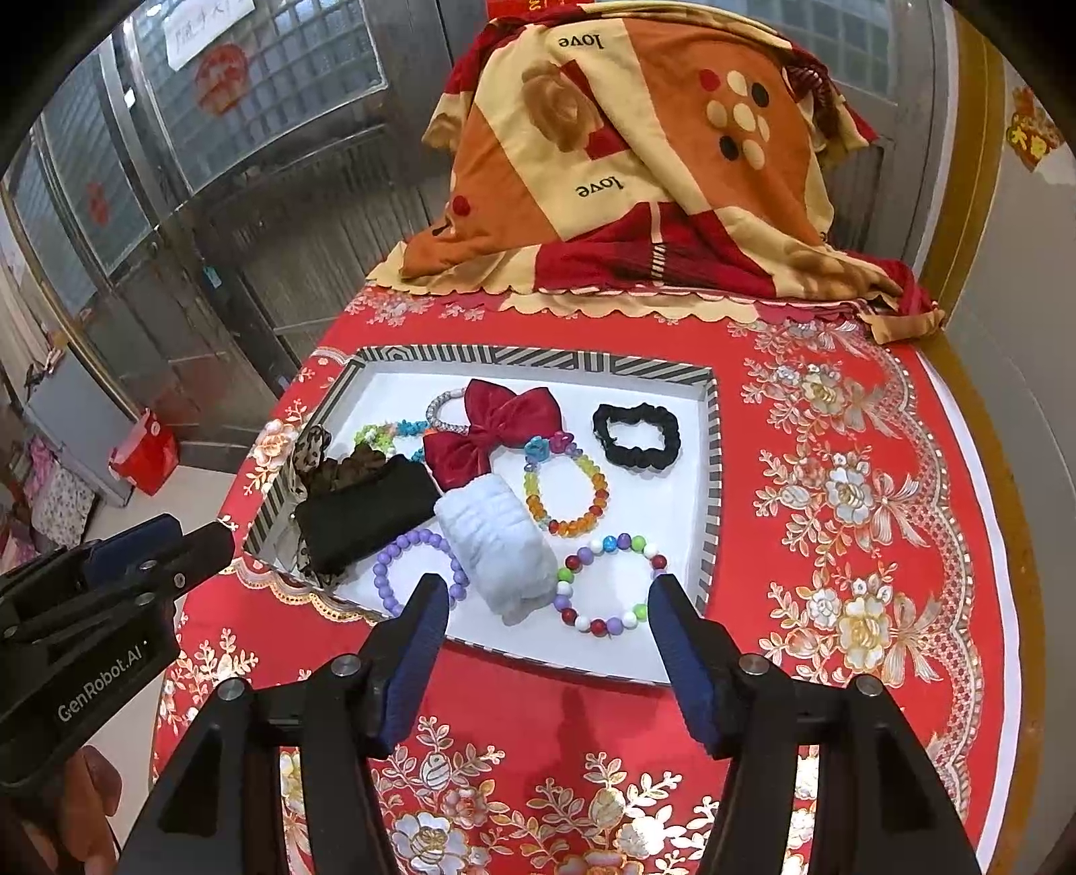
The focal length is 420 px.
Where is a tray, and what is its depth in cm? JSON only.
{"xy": [387, 384], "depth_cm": 38.1}
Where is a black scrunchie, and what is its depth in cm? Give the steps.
Location: (625, 457)
Opposite edges: (597, 437), (680, 437)
Size in the image = 680 - 597 = 83 px
Real size ~ 6.1 cm
Distance = focal length * real size / size in the image = 420 * 6.1 / 83 = 30.9 cm
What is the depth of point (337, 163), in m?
0.550
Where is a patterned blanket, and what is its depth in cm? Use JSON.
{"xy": [633, 147], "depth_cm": 37.3}
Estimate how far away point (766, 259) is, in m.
0.378
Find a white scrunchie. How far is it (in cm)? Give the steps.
Location: (498, 545)
Opposite edges: (463, 568), (535, 526)
Size in the image = sqrt((535 - 463)**2 + (568 - 526)**2) = 83 px
Real size ~ 4.9 cm
Distance = focal length * real size / size in the image = 420 * 4.9 / 83 = 24.8 cm
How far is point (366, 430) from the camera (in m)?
0.336
